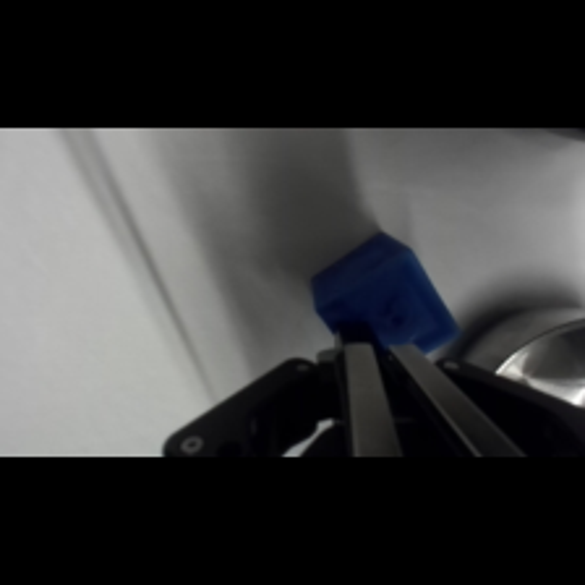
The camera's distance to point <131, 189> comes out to 0.19 meters.
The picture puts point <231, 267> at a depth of 0.21 meters.
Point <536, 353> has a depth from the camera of 0.22 meters.
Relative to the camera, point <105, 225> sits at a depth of 0.20 meters.
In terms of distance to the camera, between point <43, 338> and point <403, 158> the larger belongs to point <43, 338>.
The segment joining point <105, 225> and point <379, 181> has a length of 0.17 meters.
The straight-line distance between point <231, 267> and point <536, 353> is 0.22 meters.
